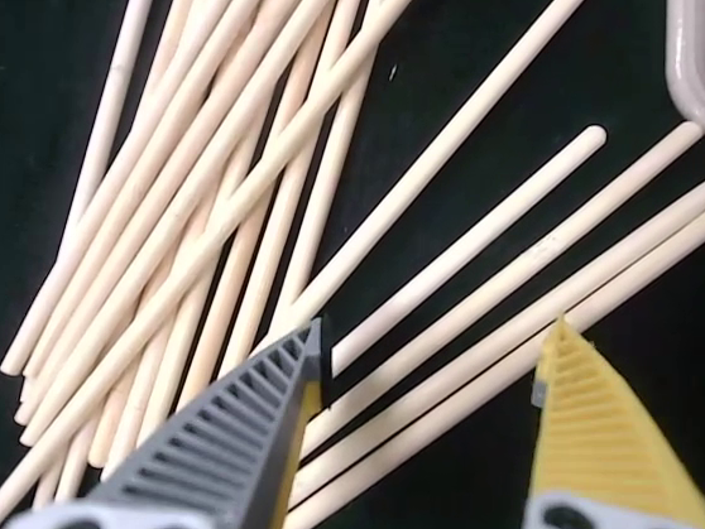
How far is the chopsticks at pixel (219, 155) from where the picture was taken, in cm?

15.1 cm

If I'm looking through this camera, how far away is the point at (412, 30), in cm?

15.3 cm

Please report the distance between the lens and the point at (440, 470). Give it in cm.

13.7 cm

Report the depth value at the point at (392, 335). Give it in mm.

144 mm

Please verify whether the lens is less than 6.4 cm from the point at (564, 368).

No

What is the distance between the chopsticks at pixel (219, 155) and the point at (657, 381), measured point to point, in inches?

4.7 in

